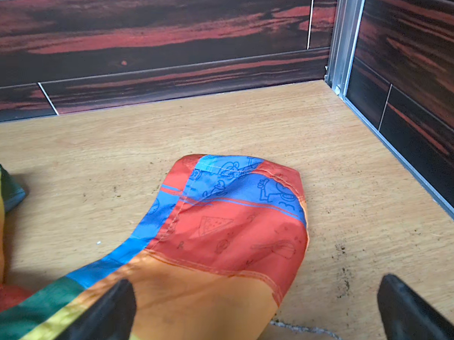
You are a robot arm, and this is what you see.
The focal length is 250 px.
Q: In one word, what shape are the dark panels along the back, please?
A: Rectangular
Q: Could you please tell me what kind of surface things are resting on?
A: A light wood-look surface
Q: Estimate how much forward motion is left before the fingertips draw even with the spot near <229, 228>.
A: 0.097 m.
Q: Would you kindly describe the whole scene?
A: A colourful piece of cloth with red, blue, orange, green and yellow sections lies on a light wood-look surface. Dark panels with reddish streaks stand behind it and to the right, meeting at a metallic corner strip. Dark, blurry gripper tips show at the bottom edge.
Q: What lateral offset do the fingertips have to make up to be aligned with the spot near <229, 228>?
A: 0.018 m left.
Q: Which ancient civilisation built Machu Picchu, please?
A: The Inca
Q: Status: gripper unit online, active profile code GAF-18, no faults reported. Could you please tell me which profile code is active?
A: The active profile code is GAF-18.
